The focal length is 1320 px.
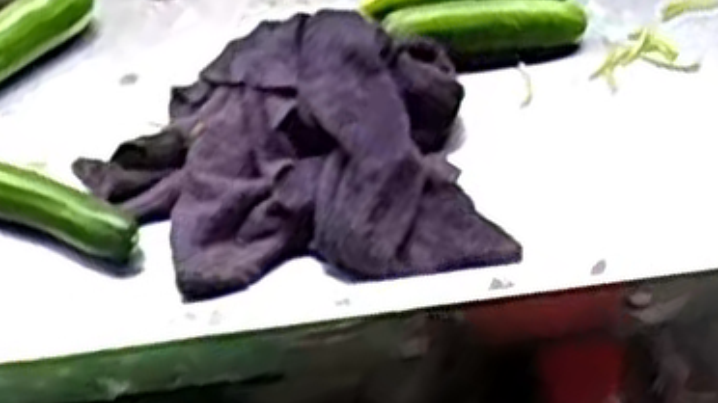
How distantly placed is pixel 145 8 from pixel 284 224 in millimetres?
264

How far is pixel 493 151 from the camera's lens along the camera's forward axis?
776 millimetres

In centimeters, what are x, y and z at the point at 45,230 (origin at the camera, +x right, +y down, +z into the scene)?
(-17.2, 1.5, 73.2)

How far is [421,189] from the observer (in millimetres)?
714

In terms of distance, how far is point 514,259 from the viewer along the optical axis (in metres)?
0.69

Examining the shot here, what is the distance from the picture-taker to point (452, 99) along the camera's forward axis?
2.500ft

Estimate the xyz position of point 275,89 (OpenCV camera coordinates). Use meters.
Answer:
(-0.047, -0.064, 0.748)

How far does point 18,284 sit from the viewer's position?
76.3cm

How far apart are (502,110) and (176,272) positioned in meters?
0.23

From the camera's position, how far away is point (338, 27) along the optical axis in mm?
781

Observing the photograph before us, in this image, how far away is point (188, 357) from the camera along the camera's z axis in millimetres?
679

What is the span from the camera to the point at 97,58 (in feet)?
2.89

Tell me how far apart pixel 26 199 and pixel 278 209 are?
145 mm

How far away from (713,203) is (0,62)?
447mm

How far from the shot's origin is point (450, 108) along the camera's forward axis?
0.77m

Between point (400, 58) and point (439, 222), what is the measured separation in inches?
4.59

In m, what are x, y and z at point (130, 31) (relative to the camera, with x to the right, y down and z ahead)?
(-0.154, -0.115, 0.891)
